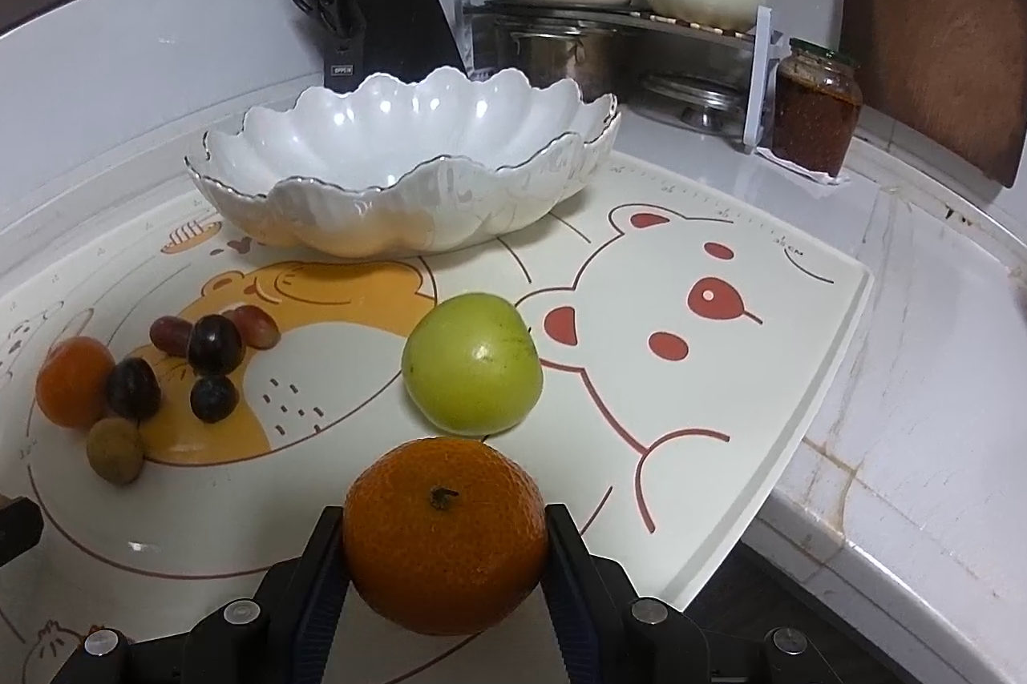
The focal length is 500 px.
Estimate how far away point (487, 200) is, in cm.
21.4
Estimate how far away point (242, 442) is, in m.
0.186
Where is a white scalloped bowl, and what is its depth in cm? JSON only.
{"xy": [442, 163], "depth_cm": 18.6}
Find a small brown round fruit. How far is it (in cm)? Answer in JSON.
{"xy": [113, 445], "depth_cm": 16.3}
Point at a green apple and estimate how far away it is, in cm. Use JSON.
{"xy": [469, 362], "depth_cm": 15.3}
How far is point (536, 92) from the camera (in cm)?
34.4
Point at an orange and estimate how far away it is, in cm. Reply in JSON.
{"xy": [442, 525], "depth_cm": 9.3}
